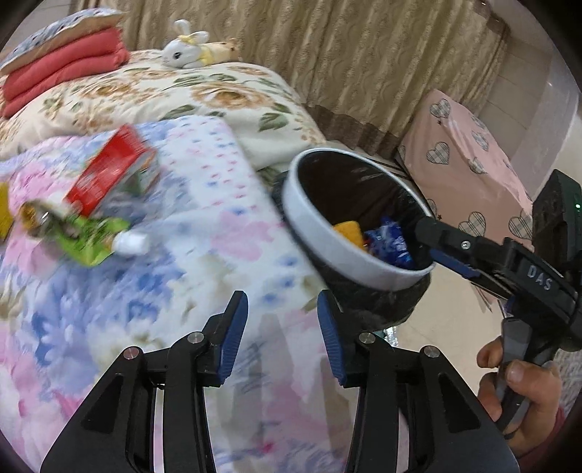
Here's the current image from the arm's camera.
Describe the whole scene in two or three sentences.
A gripper with black jaws is held over a bed covered by a floral sheet, where a red box and a green wrapper are lying. A black bin with a white rim stands beside the bed with some colourful wrappers inside. Folded bedding, a white plush toy and patterned curtains can be seen in the background.
What is the Euclidean distance between the white-rimmed bin at (349, 250) and the green wrapper at (87, 233)? Report lengths in cm. Answer in a sentence.
The real-world distance between the white-rimmed bin at (349, 250) and the green wrapper at (87, 233) is approximately 20 cm.
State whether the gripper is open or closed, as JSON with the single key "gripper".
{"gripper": "open"}
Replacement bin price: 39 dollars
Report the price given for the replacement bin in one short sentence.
The replacement bin costs 39 dollars.
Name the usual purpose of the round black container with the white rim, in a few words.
Holding trash
